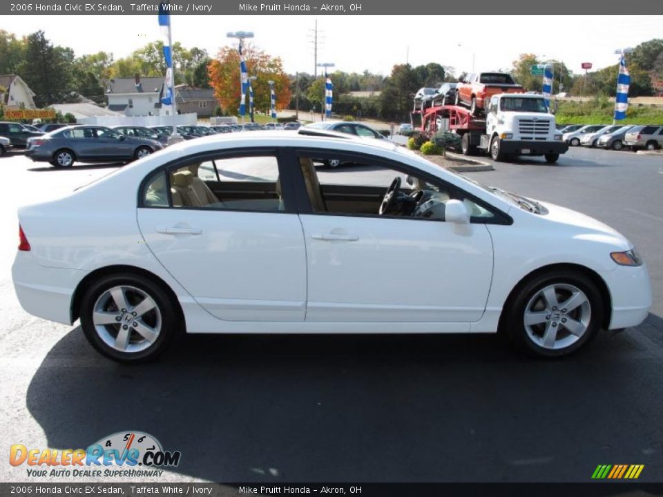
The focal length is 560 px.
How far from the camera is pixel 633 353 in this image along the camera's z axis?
436cm

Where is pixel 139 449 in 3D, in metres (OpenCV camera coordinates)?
(-1.07, 1.12, 3.12)

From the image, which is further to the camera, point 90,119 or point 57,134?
point 90,119

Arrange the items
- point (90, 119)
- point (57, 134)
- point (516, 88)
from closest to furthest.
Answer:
point (57, 134)
point (516, 88)
point (90, 119)

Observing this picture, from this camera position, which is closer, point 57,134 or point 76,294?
point 76,294

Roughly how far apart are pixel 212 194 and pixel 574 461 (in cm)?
327

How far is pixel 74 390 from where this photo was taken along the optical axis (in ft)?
12.3

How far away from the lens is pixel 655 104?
217ft

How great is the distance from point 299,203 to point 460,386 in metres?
1.68

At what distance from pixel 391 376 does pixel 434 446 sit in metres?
0.89

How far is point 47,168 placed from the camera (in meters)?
21.2

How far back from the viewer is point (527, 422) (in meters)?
3.37

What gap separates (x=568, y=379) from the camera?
391 centimetres

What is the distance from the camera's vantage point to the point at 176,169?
4055 millimetres

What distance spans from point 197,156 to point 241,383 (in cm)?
165

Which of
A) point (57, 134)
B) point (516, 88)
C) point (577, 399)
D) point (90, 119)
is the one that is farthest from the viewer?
point (90, 119)

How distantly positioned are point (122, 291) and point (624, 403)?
3.44m

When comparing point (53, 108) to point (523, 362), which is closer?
point (523, 362)

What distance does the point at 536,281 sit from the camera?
4016mm

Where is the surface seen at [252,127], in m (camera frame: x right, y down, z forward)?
(-6.64, -10.18, 47.12)

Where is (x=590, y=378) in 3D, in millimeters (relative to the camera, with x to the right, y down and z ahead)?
(1823, 915, 3943)

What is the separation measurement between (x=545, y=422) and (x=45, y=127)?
38.5 meters

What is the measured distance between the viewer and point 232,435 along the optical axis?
3232mm
